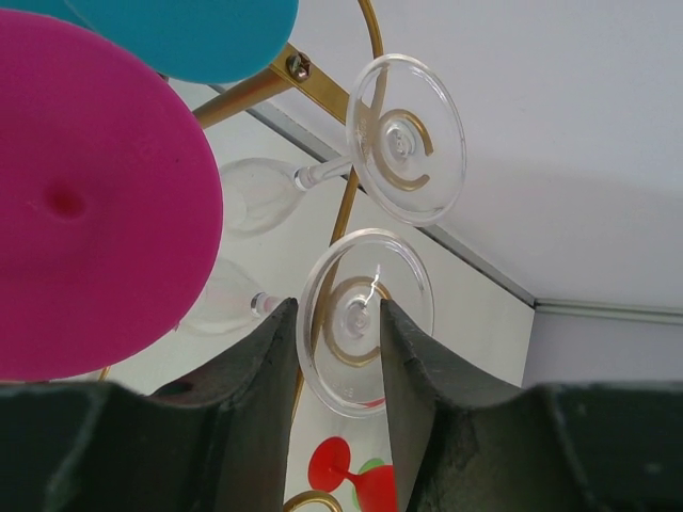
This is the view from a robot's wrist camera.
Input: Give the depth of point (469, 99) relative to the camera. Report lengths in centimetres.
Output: roughly 41.3 cm
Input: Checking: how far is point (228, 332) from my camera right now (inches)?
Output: roughly 18.6 in
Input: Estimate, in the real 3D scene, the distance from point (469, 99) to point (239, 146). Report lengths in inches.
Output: roughly 10.4 in
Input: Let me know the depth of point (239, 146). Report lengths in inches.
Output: roughly 19.4 in
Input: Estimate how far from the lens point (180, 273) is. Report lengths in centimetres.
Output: roughly 10.5 cm
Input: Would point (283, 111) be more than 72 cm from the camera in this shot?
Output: no
